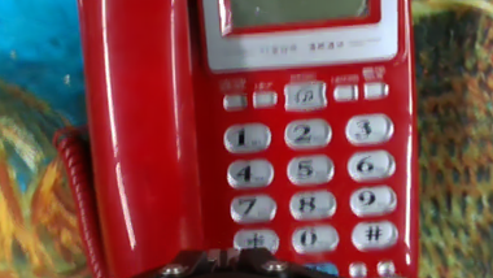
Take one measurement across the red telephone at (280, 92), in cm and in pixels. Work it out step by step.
Real span ≈ 15.9 cm
Endpoints: (87, 96), (414, 90)
Span in pixels = √((414 − 87)² + (96 − 90)²) = 327 px
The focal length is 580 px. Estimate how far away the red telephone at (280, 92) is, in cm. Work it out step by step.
Distance = focal length × real span / span in pixels = 580 × 15.9 / 327 = 28.2 cm
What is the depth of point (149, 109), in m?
0.272
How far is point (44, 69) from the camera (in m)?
0.341
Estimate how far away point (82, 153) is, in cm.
33.0
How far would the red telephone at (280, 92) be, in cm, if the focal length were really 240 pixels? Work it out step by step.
Distance = focal length × real span / span in pixels = 240 × 15.9 / 327 = 11.7 cm
